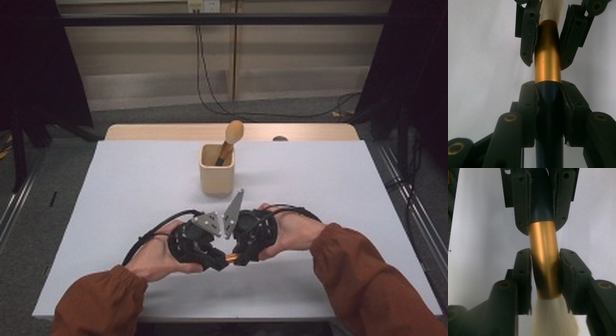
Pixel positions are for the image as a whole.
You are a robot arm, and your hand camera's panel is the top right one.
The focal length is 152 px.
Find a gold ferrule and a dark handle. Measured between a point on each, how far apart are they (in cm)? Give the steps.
Gold ferrule: pixel (547, 52), depth ≈ 8.7 cm
Dark handle: pixel (549, 105), depth ≈ 8.0 cm
Gap across the image ≈ 2.9 cm
Depth gap = 8.7 - 8.0 = 0.7 cm
Straight-line distance = √(gap across the image² + depth gap²) = √(2.9² + 0.7²) = 3.0 cm
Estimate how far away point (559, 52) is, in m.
0.09
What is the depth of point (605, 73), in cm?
17.0
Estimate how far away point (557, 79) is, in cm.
8.5
